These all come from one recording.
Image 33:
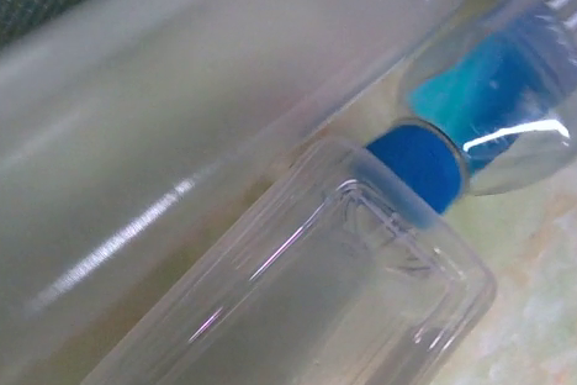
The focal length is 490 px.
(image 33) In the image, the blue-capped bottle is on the right.
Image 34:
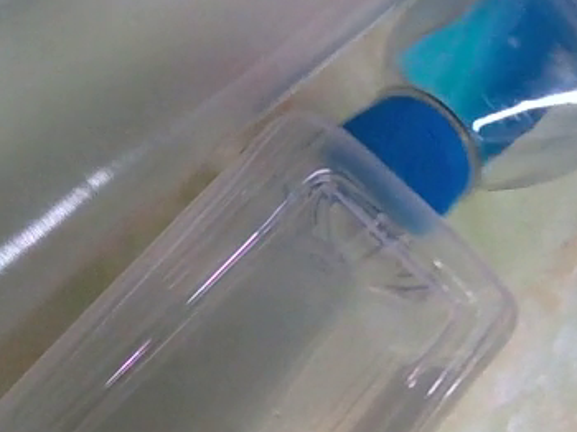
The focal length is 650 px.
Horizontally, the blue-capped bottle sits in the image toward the right.
